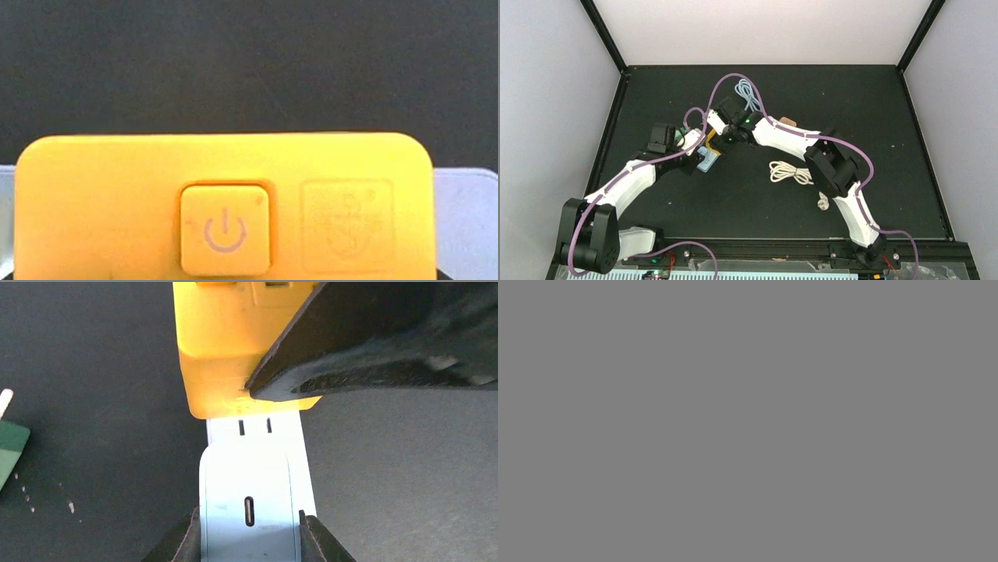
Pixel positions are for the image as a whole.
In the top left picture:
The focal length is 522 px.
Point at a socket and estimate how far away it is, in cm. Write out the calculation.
Location: (228, 230)
Edges: (15, 277), (434, 277)
Size in the image = 434 - 15 = 419 px
True size: about 5.8 cm
Depth = focal length * true size / size in the image = 522 * 5.8 / 419 = 7.2 cm
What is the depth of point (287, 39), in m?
0.170
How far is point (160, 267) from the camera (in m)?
0.071
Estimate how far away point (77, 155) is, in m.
0.072
